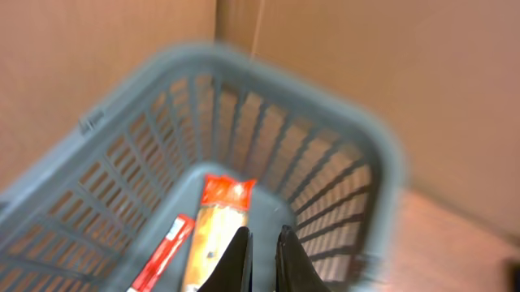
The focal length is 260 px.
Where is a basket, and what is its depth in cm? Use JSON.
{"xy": [208, 113], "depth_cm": 40.1}
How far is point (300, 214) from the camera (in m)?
0.469
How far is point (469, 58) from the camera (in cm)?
36.6
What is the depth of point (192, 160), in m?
0.479
